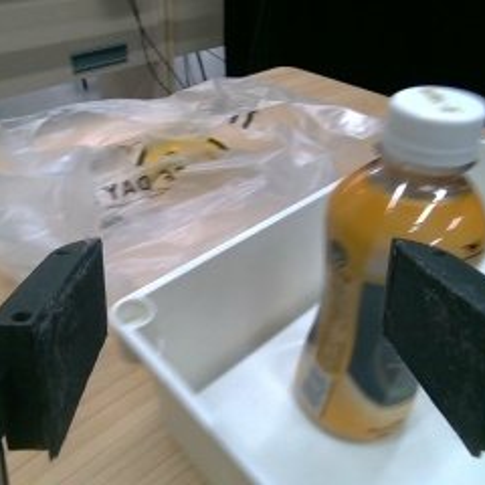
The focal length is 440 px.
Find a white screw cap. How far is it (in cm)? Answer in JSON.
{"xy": [437, 122], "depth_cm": 13.3}
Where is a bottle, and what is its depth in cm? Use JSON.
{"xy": [407, 197], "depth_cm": 14.8}
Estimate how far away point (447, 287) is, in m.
0.079
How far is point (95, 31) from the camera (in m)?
1.445
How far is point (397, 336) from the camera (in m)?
0.097
